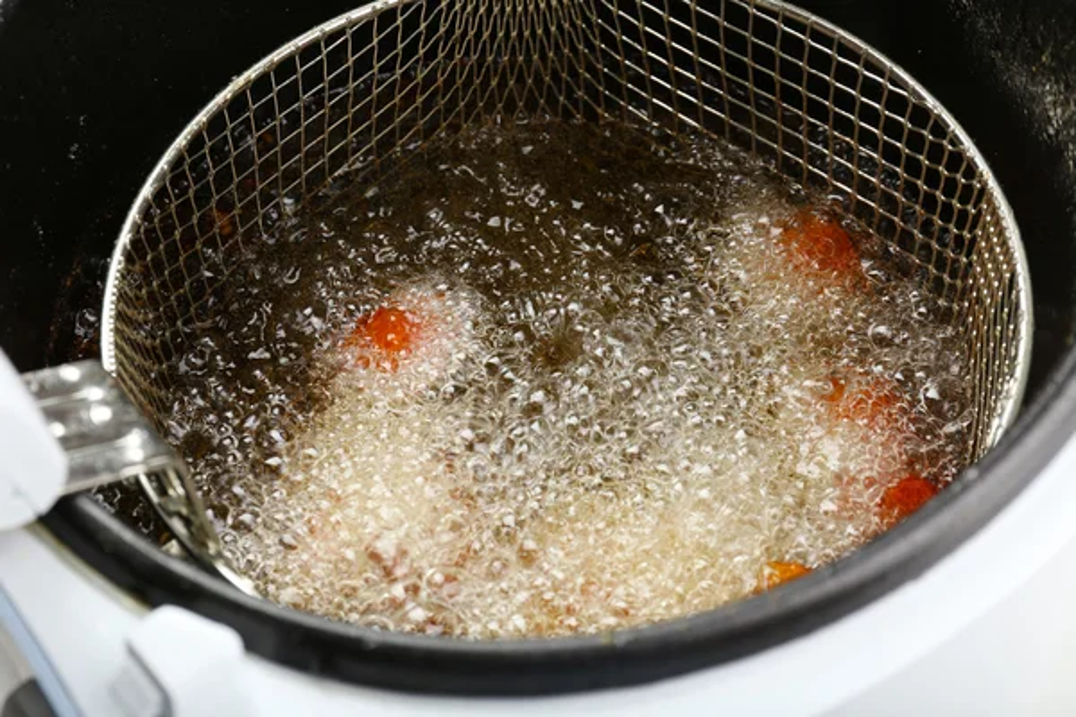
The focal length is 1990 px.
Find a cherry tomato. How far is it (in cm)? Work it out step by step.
Position in the image: (820, 246)
Opposite edges: (786, 224), (861, 273)
Size in pixels = √((861 - 786)² + (273 - 224)²) = 90 px
Actual size ≈ 2.1 cm
Depth = focal length · actual size / size in pixels = 1990 · 2.1 / 90 = 46.4 cm
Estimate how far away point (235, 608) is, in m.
0.347
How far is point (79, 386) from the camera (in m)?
0.356
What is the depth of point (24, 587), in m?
0.350
